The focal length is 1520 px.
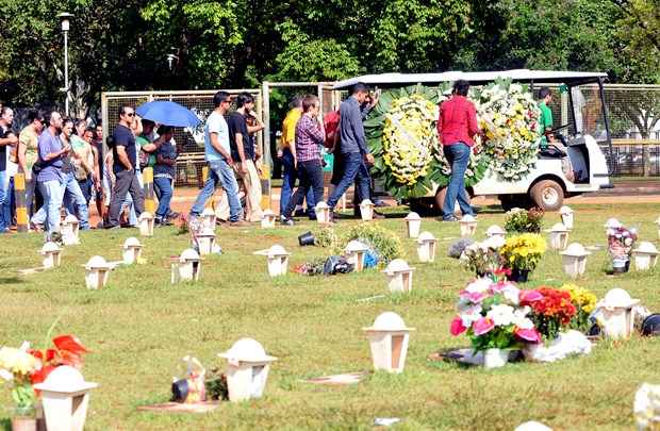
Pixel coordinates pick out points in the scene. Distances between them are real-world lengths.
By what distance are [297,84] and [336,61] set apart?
22.0 meters

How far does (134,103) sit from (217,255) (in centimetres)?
1307

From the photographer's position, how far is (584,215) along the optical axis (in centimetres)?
2520

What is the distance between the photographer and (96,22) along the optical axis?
65.8 m

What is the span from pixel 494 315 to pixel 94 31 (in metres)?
58.4

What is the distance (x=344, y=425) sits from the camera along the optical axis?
7.63m

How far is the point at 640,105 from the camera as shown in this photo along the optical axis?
125ft

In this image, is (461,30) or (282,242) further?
(461,30)

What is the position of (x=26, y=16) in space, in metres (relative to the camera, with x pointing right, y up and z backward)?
(-13.34, 8.74, -66.88)

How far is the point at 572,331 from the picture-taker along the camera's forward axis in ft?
31.7

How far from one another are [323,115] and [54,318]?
16.2m

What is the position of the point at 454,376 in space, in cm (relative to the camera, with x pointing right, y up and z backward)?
(74, -95, -905)

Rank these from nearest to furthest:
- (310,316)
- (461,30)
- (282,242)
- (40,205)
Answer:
(310,316), (282,242), (40,205), (461,30)

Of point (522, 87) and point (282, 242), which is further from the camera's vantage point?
point (522, 87)

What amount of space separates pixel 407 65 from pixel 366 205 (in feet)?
95.9

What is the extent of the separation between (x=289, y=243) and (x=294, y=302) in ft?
22.8

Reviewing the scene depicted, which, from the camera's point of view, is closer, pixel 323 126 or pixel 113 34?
pixel 323 126

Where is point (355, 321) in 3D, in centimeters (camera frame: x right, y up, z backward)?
(19, -83, -1186)

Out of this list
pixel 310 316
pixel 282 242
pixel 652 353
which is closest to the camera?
pixel 652 353

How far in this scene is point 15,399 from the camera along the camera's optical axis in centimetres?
771

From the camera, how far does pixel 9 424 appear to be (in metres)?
7.93

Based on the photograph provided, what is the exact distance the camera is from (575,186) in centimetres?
2605

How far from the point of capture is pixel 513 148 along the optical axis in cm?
2542
